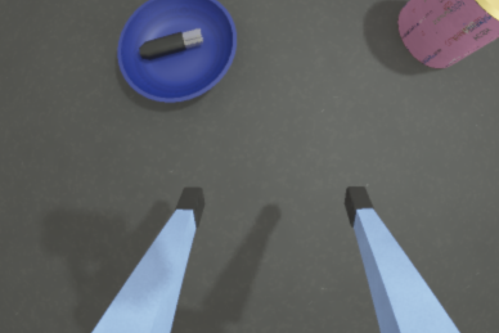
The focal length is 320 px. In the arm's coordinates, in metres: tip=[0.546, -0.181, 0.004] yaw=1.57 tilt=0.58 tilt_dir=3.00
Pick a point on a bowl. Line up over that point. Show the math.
Bowl: at (180, 66)
Spot straight below the gripper: (264, 191)
Offset right in the picture ≈ -0.069 m
Offset up in the picture ≈ 0.100 m
Picture right, in the arm's axes = (cos(yaw), sin(yaw)) = (cos(1.57), sin(1.57)) = (0.001, 1.000)
Picture up, in the arm's axes = (-sin(yaw), cos(yaw)) = (-1.000, 0.001)
Move = offset right * picture right + offset up * picture up = -0.069 * (0.001, 1.000) + 0.100 * (-1.000, 0.001) = (-0.100, -0.069) m
Target = tip + move = (0.546, -0.181) + (-0.100, -0.069) = (0.446, -0.250) m
Distance to move = sqrt((-0.100)^2 + (-0.069)^2) = 0.121 m
Lined up already (within 0.02 m)? 0.121 >= 0.02, so no
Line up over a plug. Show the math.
Plug: at (170, 44)
Spot straight below the gripper: (264, 191)
Offset right in the picture ≈ -0.076 m
Offset up in the picture ≈ 0.113 m
Picture right, in the arm's axes = (cos(yaw), sin(yaw)) = (cos(1.57), sin(1.57)) = (0.001, 1.000)
Picture up, in the arm's axes = (-sin(yaw), cos(yaw)) = (-1.000, 0.001)
Move = offset right * picture right + offset up * picture up = -0.076 * (0.001, 1.000) + 0.113 * (-1.000, 0.001) = (-0.113, -0.076) m
Target = tip + move = (0.546, -0.181) + (-0.113, -0.076) = (0.433, -0.257) m
Distance to move = sqrt((-0.113)^2 + (-0.076)^2) = 0.136 m
Lined up already (within 0.02 m)? 0.136 >= 0.02, so no
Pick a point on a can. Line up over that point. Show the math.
Can: at (463, 5)
Spot straight below the gripper: (264, 191)
Offset right in the picture ≈ 0.132 m
Offset up in the picture ≈ 0.121 m
Picture right, in the arm's axes = (cos(yaw), sin(yaw)) = (cos(1.57), sin(1.57)) = (0.001, 1.000)
Picture up, in the arm's axes = (-sin(yaw), cos(yaw)) = (-1.000, 0.001)
Move = offset right * picture right + offset up * picture up = 0.132 * (0.001, 1.000) + 0.121 * (-1.000, 0.001) = (-0.121, 0.132) m
Target = tip + move = (0.546, -0.181) + (-0.121, 0.132) = (0.425, -0.049) m
Distance to move = sqrt((-0.121)^2 + 0.132^2) = 0.179 m
Lined up already (within 0.02 m)? 0.179 >= 0.02, so no
